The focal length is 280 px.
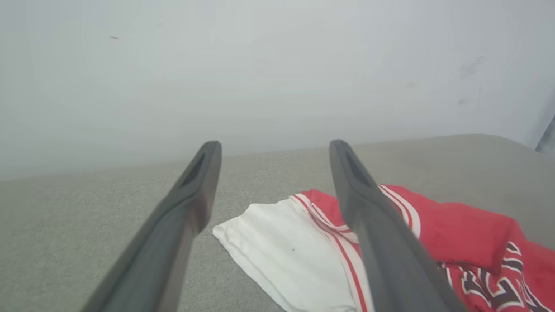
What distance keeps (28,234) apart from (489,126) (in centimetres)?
111.0

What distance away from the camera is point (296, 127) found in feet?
2.062

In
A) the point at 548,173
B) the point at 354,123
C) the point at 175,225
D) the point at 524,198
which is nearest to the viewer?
the point at 175,225

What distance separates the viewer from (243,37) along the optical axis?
48.8 centimetres

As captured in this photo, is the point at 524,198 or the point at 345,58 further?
the point at 345,58

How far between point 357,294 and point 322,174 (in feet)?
0.658

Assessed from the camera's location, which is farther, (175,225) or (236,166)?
(236,166)

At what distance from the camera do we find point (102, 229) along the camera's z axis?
30.1cm

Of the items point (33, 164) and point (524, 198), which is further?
point (33, 164)

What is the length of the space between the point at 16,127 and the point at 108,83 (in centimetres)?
17.8

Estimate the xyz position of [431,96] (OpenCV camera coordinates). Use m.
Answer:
(0.411, -0.157, 0.701)

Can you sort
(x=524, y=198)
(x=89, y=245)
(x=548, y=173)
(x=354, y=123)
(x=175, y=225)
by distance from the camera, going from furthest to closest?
1. (x=354, y=123)
2. (x=548, y=173)
3. (x=524, y=198)
4. (x=89, y=245)
5. (x=175, y=225)

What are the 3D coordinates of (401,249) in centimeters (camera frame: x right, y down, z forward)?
(2.8, 2.1, 6.3)

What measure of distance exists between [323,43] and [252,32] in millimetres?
148

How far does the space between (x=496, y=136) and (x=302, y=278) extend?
59.6 cm

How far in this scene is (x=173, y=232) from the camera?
0.070 meters

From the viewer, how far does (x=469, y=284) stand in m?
0.211

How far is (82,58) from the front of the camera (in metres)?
0.438

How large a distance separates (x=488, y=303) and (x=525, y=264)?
48mm

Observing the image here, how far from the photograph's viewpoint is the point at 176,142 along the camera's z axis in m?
0.562

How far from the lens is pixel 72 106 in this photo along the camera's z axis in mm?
473

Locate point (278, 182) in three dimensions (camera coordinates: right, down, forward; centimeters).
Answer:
(0.2, 3.6, 39.1)

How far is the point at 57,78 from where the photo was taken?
0.444 meters
